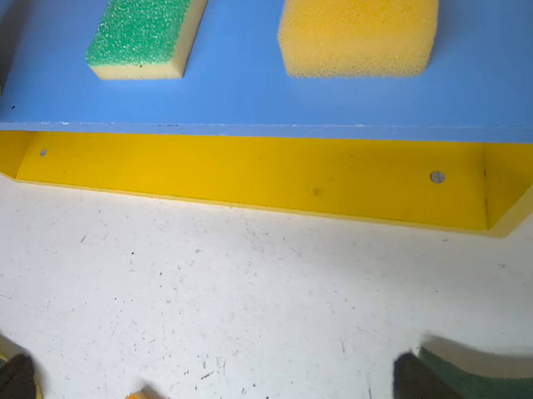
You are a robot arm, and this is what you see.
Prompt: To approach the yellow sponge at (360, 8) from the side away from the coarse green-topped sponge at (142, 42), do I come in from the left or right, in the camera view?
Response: Right.

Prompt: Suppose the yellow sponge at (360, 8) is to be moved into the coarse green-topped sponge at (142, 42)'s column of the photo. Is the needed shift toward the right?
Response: No.

